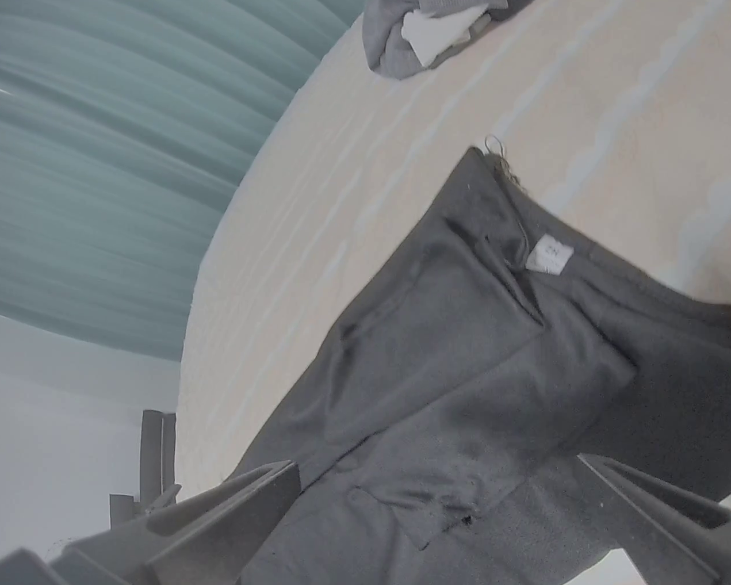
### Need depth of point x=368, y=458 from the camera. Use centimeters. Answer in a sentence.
Measured from the camera, point x=368, y=458 is 18.2 cm away.

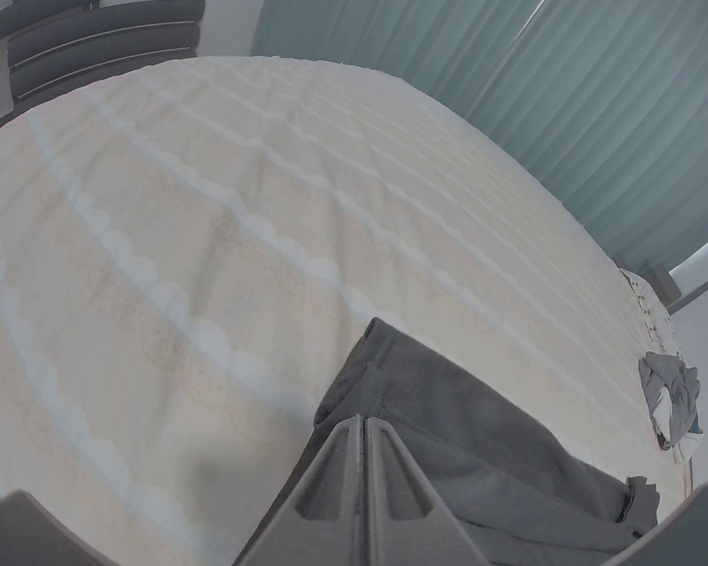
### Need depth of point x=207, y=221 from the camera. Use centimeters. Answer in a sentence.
Measured from the camera, point x=207, y=221 is 14.8 cm away.

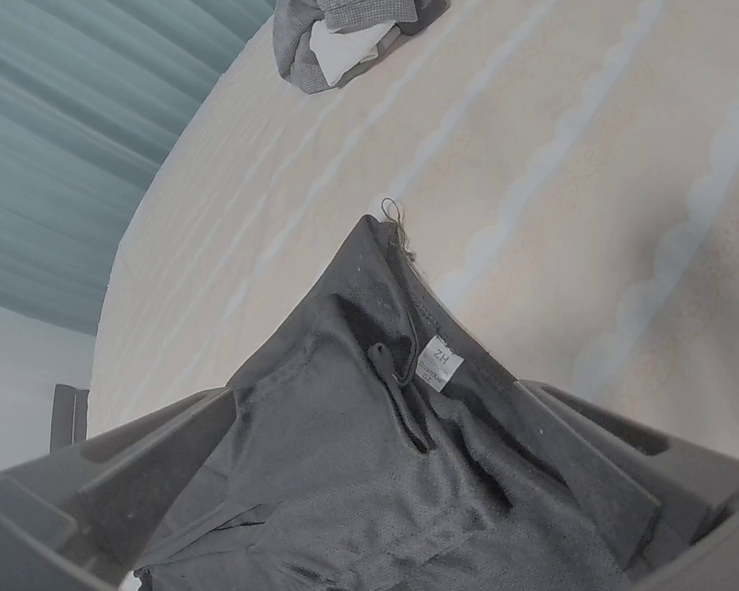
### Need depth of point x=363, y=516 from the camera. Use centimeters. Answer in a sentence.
Measured from the camera, point x=363, y=516 is 13.7 cm away.

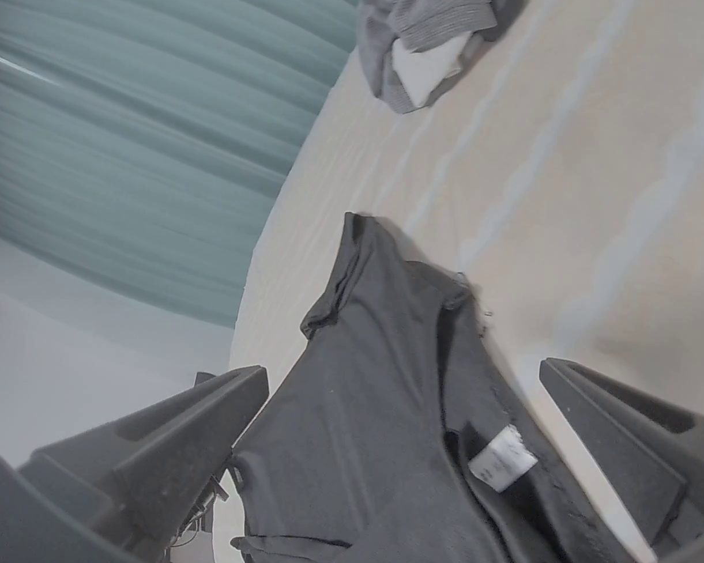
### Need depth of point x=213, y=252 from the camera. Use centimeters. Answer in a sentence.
Measured from the camera, point x=213, y=252 is 209.3 cm away.

